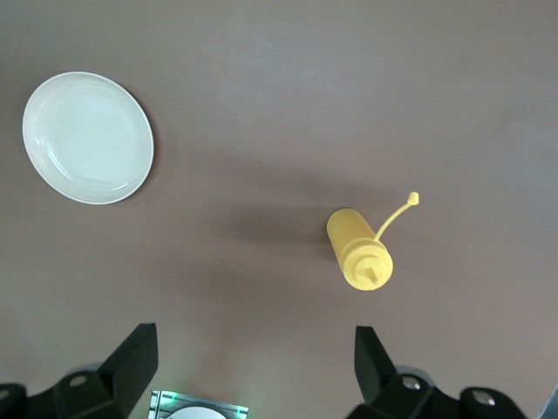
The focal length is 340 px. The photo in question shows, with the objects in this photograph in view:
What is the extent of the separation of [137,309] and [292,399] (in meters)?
0.353

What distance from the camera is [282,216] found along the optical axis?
1.858 ft

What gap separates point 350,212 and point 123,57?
16.51 inches

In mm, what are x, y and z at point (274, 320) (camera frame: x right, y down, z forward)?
(-13, 203, 623)

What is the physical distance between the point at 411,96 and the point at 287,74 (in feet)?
0.627

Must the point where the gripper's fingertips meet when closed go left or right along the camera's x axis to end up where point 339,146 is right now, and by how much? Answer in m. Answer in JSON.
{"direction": "right", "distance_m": 0.103}

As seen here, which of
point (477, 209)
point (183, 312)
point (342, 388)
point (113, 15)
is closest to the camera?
point (113, 15)

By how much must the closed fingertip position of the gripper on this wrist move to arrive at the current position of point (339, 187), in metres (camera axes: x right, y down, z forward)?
(0.106, -0.098, 0.388)

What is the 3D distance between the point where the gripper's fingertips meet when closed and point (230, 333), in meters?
0.506

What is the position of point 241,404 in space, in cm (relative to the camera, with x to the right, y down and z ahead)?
(-8.1, 39.2, 67.8)

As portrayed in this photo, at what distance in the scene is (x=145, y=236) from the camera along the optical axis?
57.9cm

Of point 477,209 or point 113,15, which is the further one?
point 477,209

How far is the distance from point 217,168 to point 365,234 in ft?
0.844

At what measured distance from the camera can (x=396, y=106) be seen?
516mm

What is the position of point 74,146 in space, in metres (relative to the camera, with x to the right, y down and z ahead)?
(-0.330, -0.103, 0.534)

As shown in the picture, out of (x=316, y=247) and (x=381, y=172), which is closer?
(x=381, y=172)

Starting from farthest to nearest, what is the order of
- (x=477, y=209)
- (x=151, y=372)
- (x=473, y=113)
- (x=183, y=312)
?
(x=183, y=312)
(x=477, y=209)
(x=473, y=113)
(x=151, y=372)

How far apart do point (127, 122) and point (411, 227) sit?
491 mm

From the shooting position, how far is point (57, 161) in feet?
1.772

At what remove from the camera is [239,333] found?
63.1 cm

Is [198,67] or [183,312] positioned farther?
[183,312]

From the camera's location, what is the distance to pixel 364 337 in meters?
0.135

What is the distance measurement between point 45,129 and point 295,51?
0.405 metres

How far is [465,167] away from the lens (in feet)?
1.773

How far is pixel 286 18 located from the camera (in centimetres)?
48.4

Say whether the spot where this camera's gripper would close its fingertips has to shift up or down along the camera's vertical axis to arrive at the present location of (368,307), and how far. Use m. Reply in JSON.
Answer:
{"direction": "down", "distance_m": 0.117}

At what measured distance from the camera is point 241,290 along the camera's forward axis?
1.988ft
